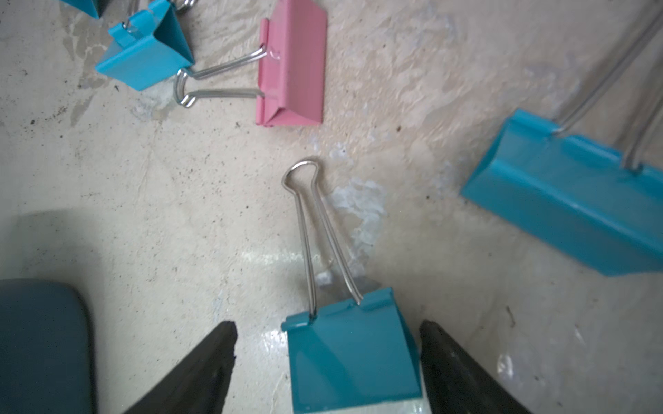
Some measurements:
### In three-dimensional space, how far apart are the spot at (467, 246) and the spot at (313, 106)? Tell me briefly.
Looks like 88 millimetres.

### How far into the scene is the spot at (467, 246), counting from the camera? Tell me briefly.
Close to 94 millimetres.

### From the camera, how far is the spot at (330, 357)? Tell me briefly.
Approximately 93 millimetres.

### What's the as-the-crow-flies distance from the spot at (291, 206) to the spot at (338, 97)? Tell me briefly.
Around 56 millimetres, point to point.

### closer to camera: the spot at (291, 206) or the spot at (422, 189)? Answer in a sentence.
It's the spot at (422, 189).

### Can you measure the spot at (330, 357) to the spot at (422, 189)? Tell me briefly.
roughly 75 millimetres

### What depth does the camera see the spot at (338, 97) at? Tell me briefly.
About 113 millimetres.

